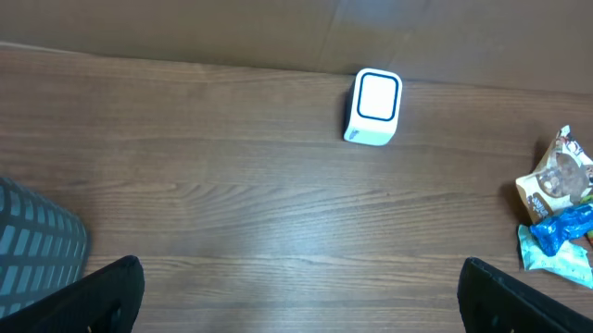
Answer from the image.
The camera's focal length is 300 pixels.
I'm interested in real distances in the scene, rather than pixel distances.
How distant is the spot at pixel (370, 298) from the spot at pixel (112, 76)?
62.7 centimetres
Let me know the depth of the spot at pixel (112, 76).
57.3 centimetres
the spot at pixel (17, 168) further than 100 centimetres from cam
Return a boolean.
false
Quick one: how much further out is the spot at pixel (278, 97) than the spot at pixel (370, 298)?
9.8 centimetres
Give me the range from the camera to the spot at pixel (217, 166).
54.5 centimetres
